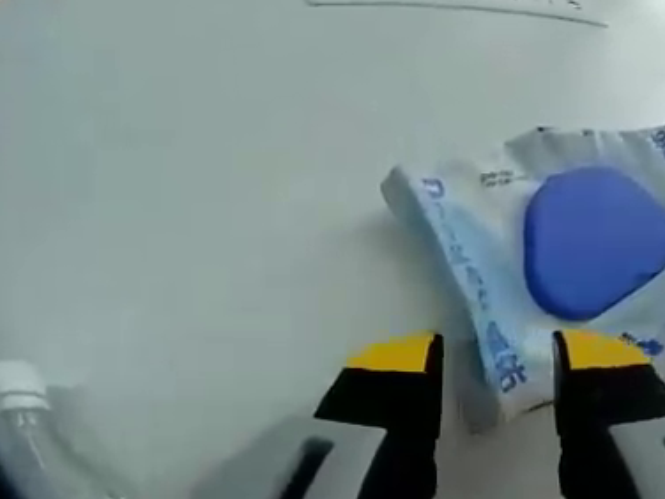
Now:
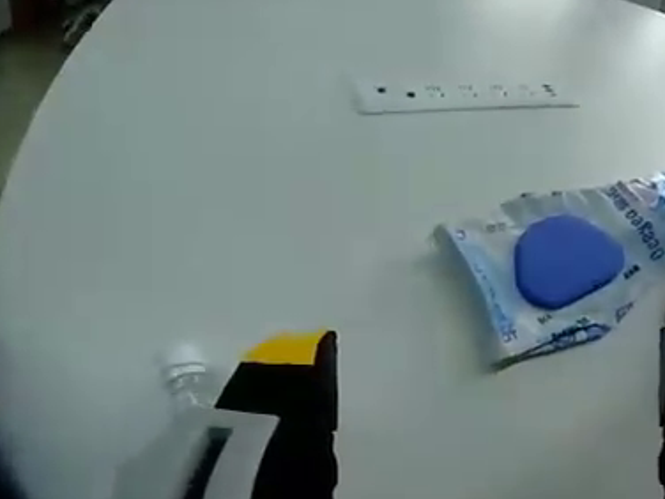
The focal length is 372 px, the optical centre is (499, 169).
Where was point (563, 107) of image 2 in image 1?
[589, 23]
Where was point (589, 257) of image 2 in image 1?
[635, 235]
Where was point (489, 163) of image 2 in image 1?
[488, 80]
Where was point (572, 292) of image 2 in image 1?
[609, 293]
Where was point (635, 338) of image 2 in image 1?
out of view
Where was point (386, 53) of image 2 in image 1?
out of view
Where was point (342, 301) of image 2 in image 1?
[227, 298]
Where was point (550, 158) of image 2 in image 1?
[576, 83]
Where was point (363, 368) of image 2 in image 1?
[258, 418]
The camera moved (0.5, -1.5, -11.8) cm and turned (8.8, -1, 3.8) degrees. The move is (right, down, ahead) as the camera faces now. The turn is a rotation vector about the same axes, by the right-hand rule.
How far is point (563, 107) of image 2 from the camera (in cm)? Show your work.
Same point in image 1: (589, 23)
Lens distortion: too large to triangulate
Depth by eye ≈ 48.6 cm
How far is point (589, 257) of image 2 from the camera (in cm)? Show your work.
Same point in image 1: (635, 235)
Lens distortion: too large to triangulate
Depth by eye ≈ 30.3 cm
